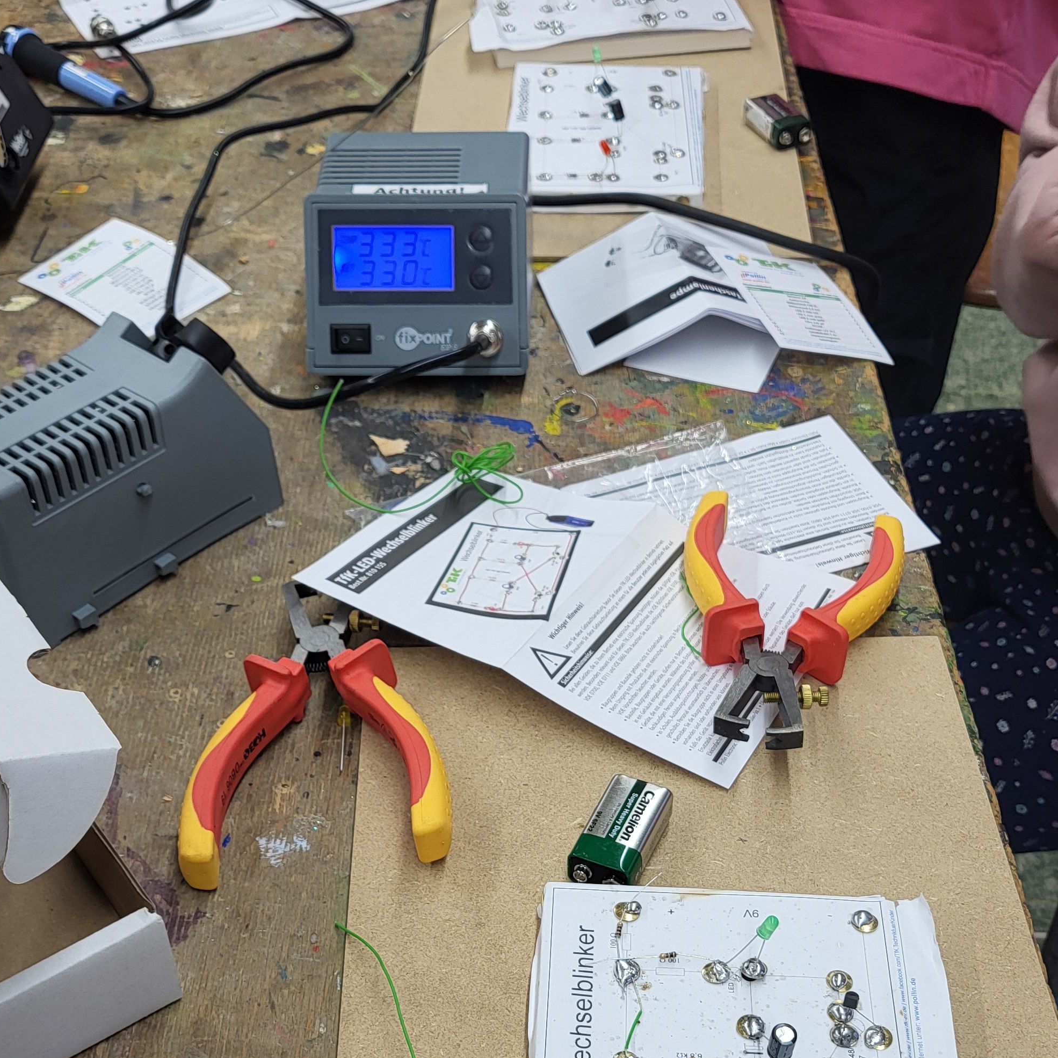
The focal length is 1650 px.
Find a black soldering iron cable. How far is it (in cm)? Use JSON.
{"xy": [350, 385], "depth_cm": 81.8}
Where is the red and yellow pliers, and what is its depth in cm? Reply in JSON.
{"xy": [286, 709], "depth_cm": 67.1}
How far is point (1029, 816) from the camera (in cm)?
82.8
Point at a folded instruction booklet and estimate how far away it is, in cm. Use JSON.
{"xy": [567, 608], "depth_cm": 70.5}
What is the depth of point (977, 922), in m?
0.609
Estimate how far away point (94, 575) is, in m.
0.711
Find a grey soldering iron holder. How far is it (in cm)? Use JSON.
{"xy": [97, 473], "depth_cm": 68.8}
